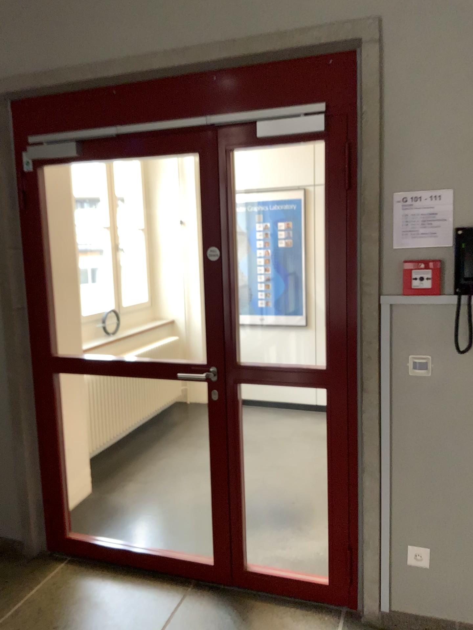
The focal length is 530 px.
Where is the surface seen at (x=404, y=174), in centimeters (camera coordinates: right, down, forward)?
(65, -51, 204)

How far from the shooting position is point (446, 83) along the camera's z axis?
1.94 meters

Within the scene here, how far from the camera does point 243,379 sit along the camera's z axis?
2438 mm

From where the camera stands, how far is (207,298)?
2.40 meters

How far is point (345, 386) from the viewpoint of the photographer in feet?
7.37

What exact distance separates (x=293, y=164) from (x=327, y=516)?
3.32m

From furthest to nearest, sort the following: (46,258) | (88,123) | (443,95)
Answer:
(46,258) > (88,123) > (443,95)

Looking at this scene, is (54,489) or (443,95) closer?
(443,95)

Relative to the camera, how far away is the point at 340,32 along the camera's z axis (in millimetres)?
2020

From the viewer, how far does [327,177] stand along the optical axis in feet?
7.08

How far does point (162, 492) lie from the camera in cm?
351

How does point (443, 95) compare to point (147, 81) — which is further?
point (147, 81)

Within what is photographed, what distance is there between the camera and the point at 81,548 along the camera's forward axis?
2803 millimetres

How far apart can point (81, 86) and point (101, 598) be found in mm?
2396

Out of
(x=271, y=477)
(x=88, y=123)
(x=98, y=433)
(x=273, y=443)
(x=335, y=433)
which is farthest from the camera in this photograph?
(x=273, y=443)

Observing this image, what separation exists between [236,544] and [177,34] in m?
2.31

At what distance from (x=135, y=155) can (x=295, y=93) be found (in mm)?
774

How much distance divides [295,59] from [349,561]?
2147mm

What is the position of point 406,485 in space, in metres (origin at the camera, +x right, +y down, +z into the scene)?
(0.71, 0.73, 2.19)

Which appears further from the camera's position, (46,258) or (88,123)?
(46,258)

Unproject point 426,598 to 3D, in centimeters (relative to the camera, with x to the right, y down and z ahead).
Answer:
(80, 121, 221)

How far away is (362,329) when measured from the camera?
7.25 ft

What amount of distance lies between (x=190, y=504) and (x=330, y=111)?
8.02ft
